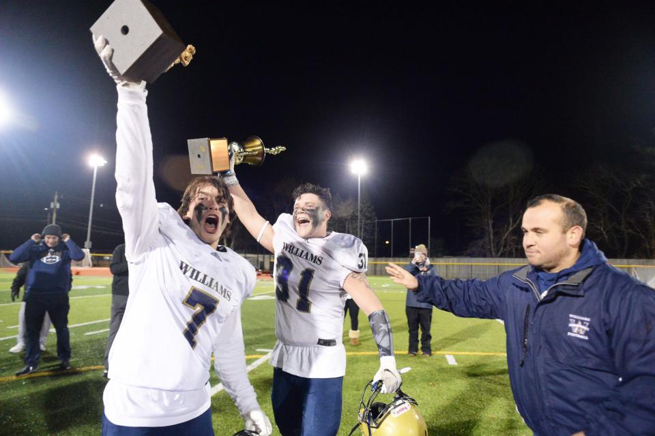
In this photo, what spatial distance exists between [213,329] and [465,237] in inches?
2088

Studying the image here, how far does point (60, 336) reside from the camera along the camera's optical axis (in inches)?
265

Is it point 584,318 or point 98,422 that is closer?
point 584,318

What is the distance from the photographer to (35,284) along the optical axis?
671 cm

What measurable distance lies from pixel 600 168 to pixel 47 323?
137 feet

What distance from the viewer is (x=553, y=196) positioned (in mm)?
2814

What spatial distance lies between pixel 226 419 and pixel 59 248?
188 inches

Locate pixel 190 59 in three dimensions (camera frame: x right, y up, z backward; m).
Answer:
(-0.68, 0.78, -2.02)

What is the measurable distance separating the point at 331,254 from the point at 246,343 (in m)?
6.77

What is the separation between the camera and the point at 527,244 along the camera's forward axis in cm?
281

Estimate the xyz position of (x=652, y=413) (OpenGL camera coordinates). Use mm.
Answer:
(1652, -995, -2078)

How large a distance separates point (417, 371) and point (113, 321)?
5137mm

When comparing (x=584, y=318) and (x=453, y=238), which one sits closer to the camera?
(x=584, y=318)

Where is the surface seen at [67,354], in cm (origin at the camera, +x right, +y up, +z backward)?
(-425, -223, -669)

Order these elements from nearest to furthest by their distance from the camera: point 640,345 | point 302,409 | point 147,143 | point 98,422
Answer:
point 147,143 < point 640,345 < point 302,409 < point 98,422

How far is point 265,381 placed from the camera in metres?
6.40

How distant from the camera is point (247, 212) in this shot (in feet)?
11.9

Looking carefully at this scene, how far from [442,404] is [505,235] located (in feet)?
121

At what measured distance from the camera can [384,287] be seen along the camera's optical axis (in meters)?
27.9

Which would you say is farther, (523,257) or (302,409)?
(523,257)

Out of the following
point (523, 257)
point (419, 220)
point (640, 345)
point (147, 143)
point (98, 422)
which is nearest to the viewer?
point (147, 143)

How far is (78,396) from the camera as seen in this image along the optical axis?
544 cm

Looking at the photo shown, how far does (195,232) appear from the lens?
2381 millimetres
